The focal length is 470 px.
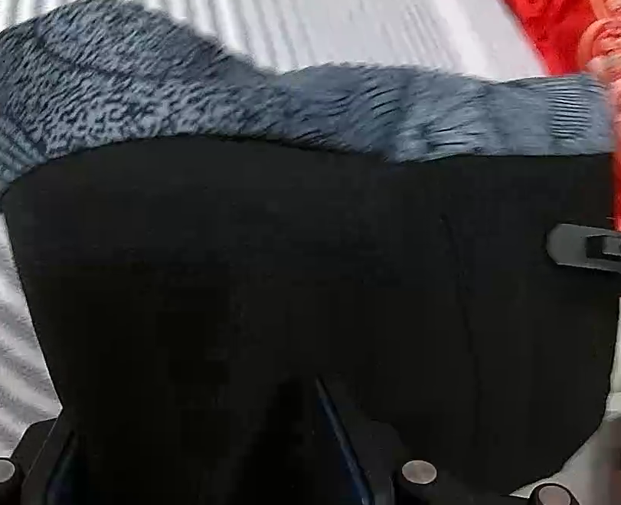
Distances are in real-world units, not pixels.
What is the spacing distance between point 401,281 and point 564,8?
1.613 ft

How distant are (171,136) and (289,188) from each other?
0.108 feet

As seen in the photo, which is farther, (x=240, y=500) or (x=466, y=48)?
(x=466, y=48)

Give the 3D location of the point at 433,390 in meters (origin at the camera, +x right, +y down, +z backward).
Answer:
(0.038, 0.041, -0.136)

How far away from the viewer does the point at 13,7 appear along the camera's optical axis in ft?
0.550

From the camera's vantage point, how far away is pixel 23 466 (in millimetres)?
68

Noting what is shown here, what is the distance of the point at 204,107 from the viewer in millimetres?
112

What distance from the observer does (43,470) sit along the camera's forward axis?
0.068m

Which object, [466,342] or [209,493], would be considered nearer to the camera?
[209,493]

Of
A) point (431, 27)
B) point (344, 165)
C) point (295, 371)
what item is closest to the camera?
point (295, 371)

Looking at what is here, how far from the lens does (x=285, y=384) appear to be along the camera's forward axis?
111 millimetres

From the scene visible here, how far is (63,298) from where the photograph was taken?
0.090m

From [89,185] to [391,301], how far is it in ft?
0.281

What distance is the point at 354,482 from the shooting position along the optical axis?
7.7 centimetres

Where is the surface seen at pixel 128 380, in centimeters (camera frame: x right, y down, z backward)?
(-3.8, 2.7, -9.3)

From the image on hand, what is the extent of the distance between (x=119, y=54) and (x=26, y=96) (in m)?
0.026

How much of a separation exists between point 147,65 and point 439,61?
24.2 centimetres

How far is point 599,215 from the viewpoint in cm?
18.9

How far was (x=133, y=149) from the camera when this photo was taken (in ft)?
0.339

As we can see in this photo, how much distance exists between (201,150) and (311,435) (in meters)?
0.072

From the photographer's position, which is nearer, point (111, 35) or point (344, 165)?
point (111, 35)

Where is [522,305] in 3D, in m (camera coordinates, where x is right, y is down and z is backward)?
(0.080, 0.019, -0.165)

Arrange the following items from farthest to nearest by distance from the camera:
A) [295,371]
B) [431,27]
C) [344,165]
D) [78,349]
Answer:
[431,27]
[344,165]
[295,371]
[78,349]
